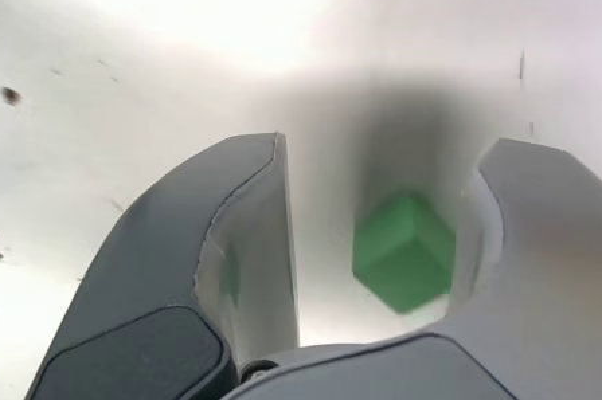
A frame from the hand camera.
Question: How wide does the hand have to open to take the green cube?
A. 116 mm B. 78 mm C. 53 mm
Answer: C

